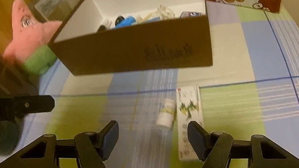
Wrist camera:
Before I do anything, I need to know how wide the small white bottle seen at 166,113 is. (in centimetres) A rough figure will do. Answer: Around 3cm across.
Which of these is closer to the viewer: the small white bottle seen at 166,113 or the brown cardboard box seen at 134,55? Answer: It looks like the small white bottle is nearer.
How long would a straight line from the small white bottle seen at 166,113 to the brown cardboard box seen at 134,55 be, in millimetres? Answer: Close to 133mm.
